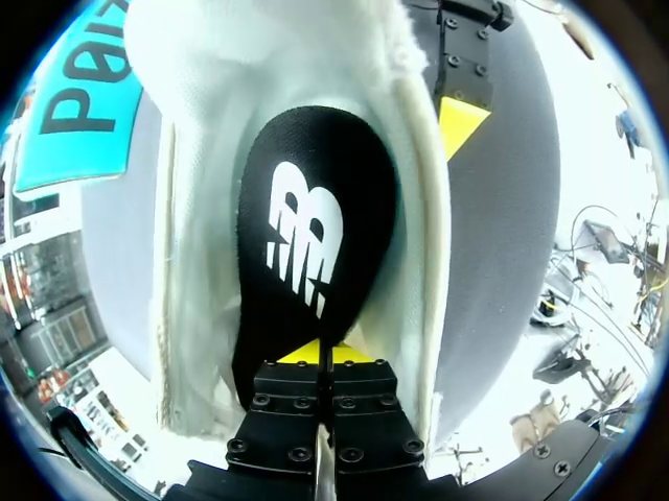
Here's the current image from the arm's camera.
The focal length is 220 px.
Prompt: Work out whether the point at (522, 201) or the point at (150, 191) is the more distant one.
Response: the point at (150, 191)

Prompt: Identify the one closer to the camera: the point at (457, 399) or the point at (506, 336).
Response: the point at (506, 336)

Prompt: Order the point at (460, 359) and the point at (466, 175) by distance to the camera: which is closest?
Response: the point at (466, 175)

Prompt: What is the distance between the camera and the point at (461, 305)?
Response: 120 mm

